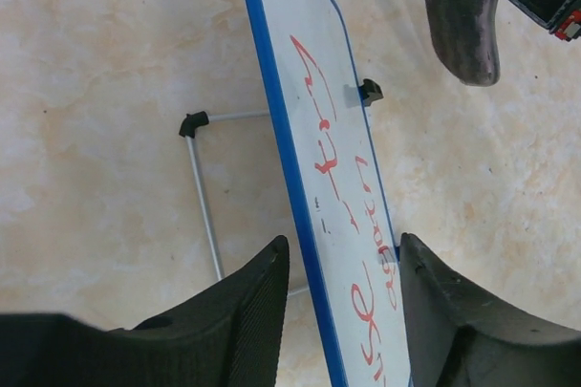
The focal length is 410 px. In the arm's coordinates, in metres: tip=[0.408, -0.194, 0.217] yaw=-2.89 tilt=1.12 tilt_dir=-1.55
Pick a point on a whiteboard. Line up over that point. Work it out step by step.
Whiteboard: pixel (297, 21)
Where the gripper would land: (326, 247)
Gap right in the picture: about -0.005 m
Gap up in the picture: about 0.116 m
Picture right, in the arm's axes = (cos(yaw), sin(yaw)) = (cos(-2.89), sin(-2.89)) = (-0.969, -0.249)
Picture up, in the arm's axes = (-sin(yaw), cos(yaw)) = (0.249, -0.969)
Move = gap right * picture right + gap up * picture up = -0.005 * (-0.969, -0.249) + 0.116 * (0.249, -0.969) = (0.034, -0.111) m
Goal = tip + move = (0.408, -0.194) + (0.034, -0.111) = (0.442, -0.305) m
Distance to move = sqrt(0.034^2 + (-0.111)^2) = 0.116 m
Already lined up (within 0.02 m)? 0.116 >= 0.02, so no
